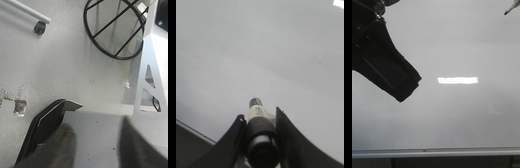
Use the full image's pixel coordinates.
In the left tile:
Question: Would a 20 millimetres slot accommodate the caster wheel near (39, 27) widthwise?
Answer: No.

Question: From where this photo was taken, how far away is the caster wheel near (39, 27) in mm? Answer in a sentence.
Answer: The caster wheel near (39, 27) sits 1080 millimetres from the camera.

